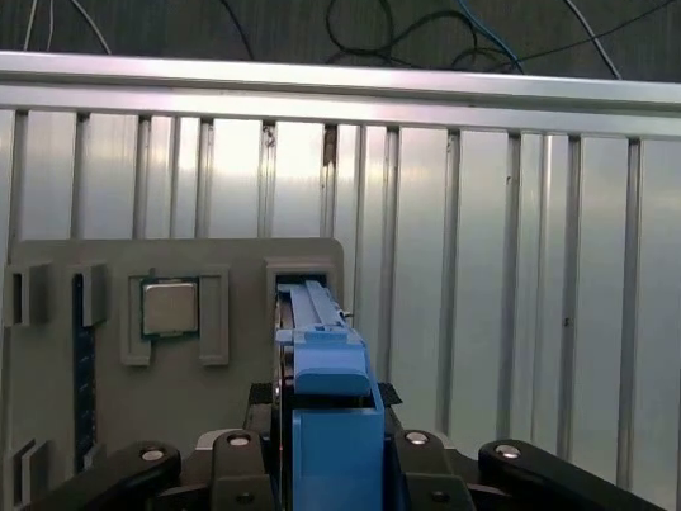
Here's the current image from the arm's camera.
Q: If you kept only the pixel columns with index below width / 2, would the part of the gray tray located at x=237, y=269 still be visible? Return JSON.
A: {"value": "yes"}
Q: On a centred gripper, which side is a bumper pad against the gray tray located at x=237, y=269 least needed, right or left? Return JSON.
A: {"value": "right"}
